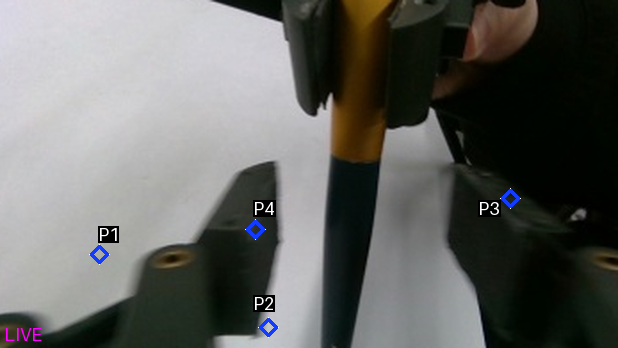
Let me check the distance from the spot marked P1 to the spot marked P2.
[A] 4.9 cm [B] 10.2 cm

B

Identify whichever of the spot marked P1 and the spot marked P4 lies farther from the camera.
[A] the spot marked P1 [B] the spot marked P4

A

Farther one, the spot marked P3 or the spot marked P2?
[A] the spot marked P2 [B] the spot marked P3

A

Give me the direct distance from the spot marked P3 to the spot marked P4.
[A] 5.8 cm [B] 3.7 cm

A

